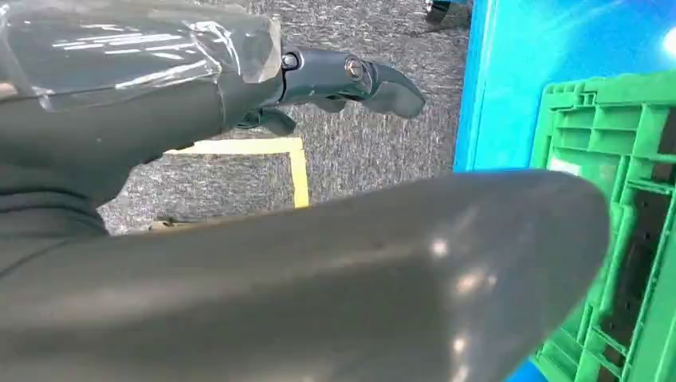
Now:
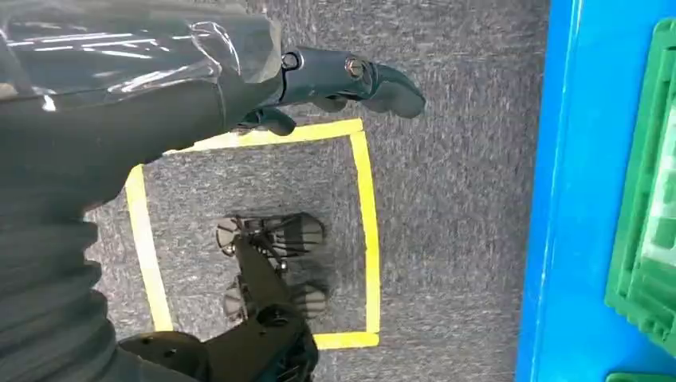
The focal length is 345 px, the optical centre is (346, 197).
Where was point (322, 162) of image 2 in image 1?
[261, 176]
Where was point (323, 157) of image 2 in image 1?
[262, 171]
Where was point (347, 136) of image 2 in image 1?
[287, 153]
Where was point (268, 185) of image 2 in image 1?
[204, 194]
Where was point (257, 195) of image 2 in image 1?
[192, 203]
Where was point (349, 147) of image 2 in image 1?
[288, 164]
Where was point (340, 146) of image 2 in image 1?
[279, 162]
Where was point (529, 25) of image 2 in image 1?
[459, 70]
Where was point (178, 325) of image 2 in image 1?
hidden
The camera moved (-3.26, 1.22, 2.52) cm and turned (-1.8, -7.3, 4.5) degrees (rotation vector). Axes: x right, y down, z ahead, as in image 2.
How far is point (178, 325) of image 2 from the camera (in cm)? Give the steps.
In image 1: hidden, so can't triangulate
Estimated depth ≈ 61.8 cm
